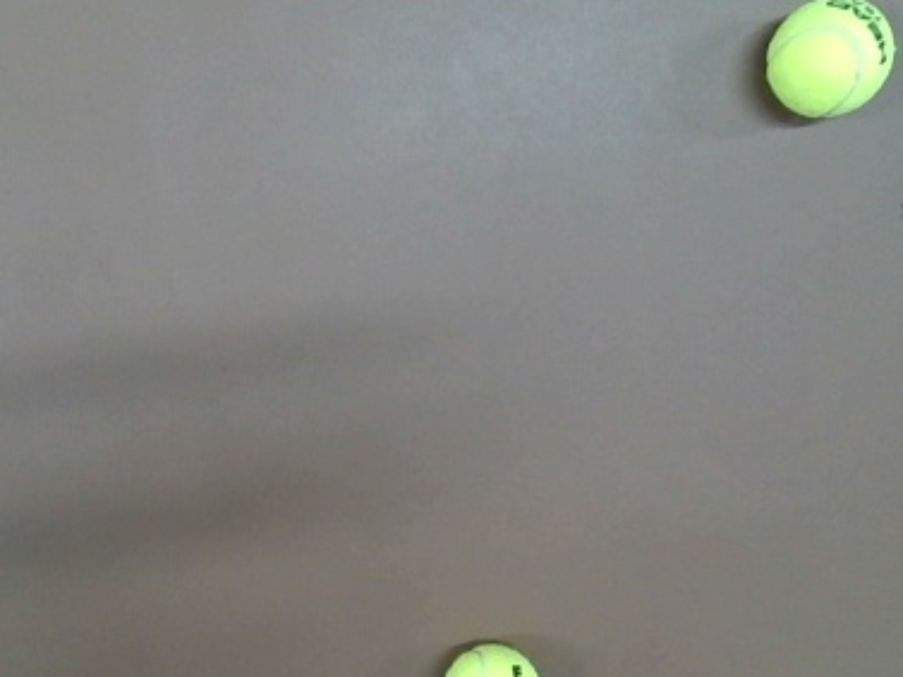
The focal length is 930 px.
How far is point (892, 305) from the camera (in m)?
0.588
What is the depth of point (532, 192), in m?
0.580
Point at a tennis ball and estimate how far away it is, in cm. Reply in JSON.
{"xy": [832, 49], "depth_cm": 50.2}
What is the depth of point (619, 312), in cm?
59.5
